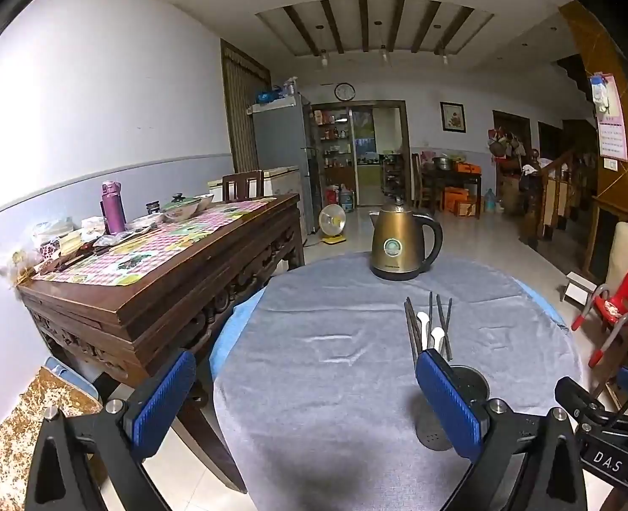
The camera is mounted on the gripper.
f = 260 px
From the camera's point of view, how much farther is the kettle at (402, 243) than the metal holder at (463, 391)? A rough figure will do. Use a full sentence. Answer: Along the optical axis, the kettle at (402, 243) lies beyond the metal holder at (463, 391) by 62 centimeters.
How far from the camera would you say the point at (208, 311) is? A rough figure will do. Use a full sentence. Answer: The z-distance from the camera to the point at (208, 311) is 54 centimeters.
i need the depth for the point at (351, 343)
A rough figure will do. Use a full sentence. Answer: The distance between the lens and the point at (351, 343) is 49 centimeters.
